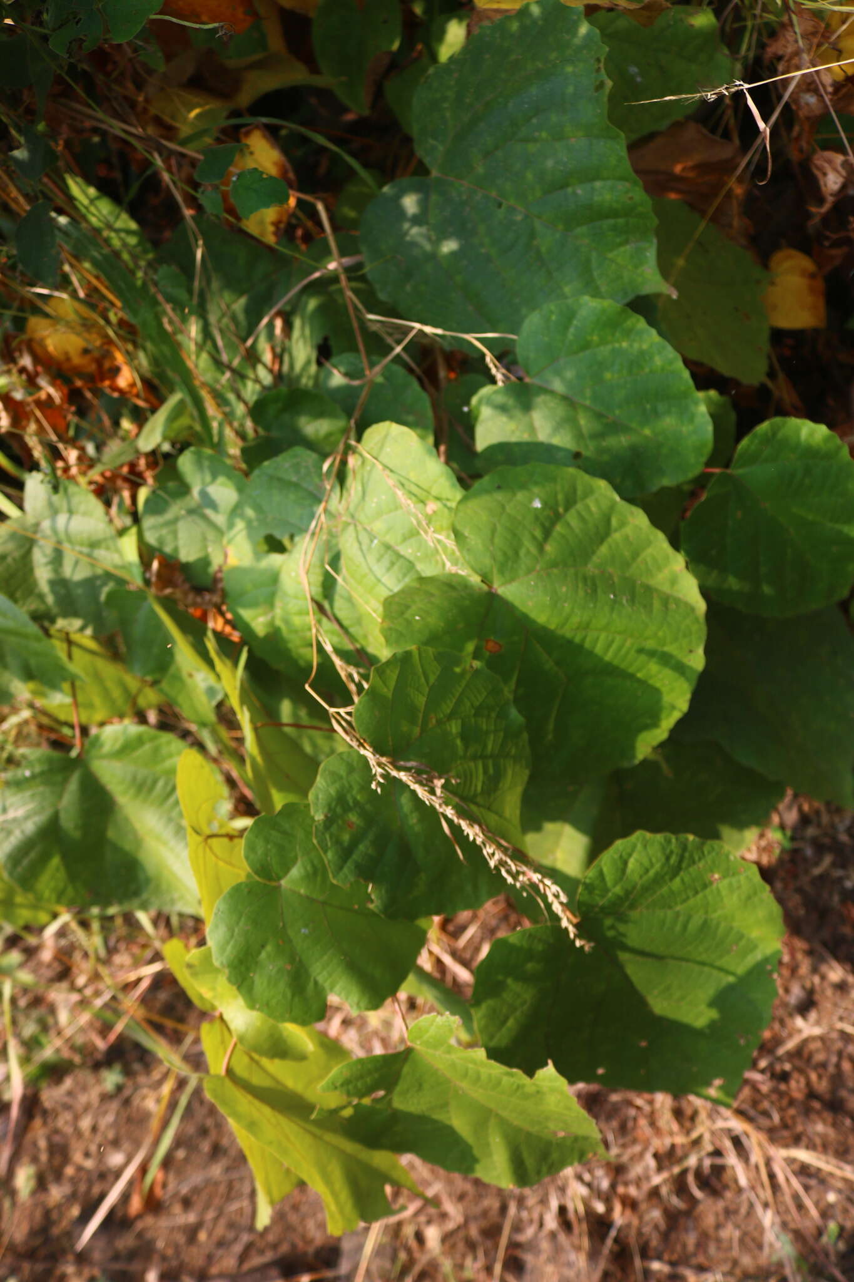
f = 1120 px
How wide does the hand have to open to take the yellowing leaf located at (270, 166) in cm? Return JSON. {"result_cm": 3.7}
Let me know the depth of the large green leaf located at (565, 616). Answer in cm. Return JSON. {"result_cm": 46.0}
